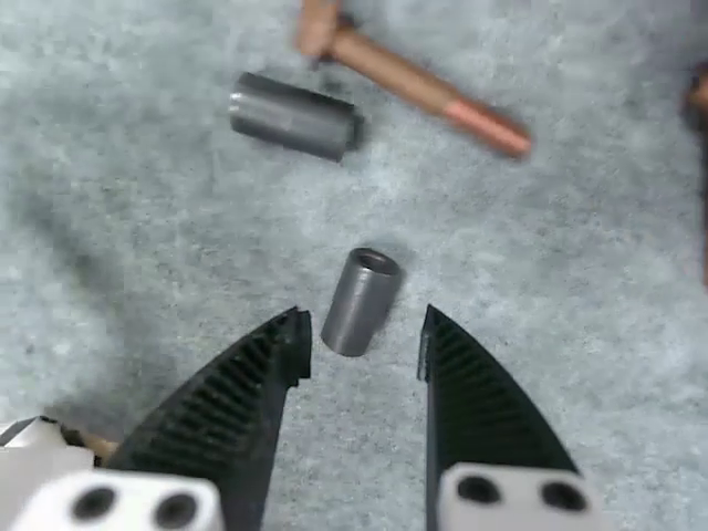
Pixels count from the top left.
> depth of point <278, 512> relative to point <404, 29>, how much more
3 in
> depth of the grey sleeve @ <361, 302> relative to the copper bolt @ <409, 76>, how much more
1 in
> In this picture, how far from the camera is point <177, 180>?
6 in
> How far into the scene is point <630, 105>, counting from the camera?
6 in
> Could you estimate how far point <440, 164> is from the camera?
6 in
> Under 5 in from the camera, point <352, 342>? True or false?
false
